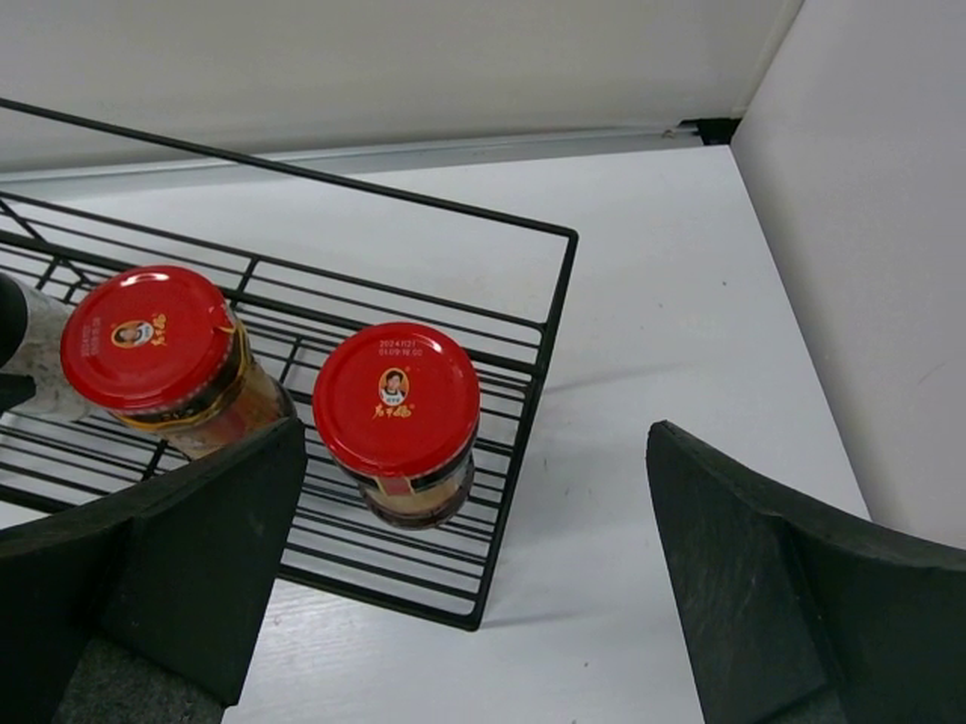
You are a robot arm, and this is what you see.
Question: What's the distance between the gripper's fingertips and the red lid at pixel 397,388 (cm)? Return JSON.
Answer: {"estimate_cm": 9.2}

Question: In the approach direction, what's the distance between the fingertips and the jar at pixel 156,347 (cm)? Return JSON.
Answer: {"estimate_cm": 7.2}

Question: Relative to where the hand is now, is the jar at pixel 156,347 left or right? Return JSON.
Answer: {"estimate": "left"}

